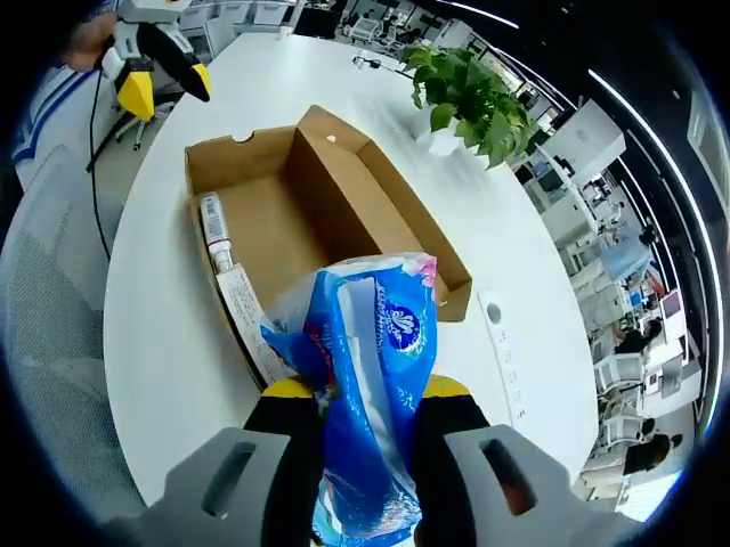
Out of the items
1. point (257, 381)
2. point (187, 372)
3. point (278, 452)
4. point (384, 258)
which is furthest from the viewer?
point (187, 372)

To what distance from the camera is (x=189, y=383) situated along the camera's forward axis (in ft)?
0.583

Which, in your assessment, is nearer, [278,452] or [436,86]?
[278,452]

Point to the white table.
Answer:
(160, 342)

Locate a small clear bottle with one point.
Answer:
[213,223]

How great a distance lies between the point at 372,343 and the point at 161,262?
0.932ft

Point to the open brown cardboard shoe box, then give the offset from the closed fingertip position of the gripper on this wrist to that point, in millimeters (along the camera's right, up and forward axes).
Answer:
[298, 217], offset (-103, 127, 185)

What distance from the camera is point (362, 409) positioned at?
0.223 feet

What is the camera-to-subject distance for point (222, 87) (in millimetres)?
396

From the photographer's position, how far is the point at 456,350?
0.326m

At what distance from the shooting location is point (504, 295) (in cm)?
43.1

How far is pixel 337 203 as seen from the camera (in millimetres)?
261

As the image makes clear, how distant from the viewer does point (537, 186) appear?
3.098m

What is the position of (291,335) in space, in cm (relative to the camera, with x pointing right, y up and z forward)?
(-3.1, -2.8, 9.5)

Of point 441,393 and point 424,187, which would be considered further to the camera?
point 424,187

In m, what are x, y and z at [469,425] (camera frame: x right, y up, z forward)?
(0.033, -0.049, 0.059)

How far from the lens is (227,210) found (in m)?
0.273

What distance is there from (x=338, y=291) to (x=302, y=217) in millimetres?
254

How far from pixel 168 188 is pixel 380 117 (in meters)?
0.537

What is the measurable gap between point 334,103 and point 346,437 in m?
0.665
